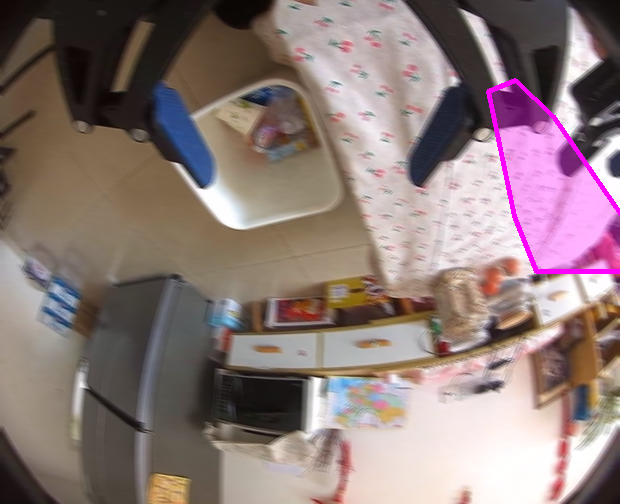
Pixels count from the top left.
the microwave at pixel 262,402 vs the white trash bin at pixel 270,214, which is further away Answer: microwave
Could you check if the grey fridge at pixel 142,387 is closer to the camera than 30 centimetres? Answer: no
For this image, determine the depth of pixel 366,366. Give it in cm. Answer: 88.5
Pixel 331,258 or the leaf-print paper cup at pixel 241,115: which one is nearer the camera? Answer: leaf-print paper cup at pixel 241,115
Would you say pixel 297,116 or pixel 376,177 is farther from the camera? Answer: pixel 297,116
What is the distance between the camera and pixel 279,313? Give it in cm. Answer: 120.2
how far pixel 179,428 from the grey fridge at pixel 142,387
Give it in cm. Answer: 29.6
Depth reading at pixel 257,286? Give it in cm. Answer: 115.8
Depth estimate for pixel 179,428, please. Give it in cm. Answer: 79.1
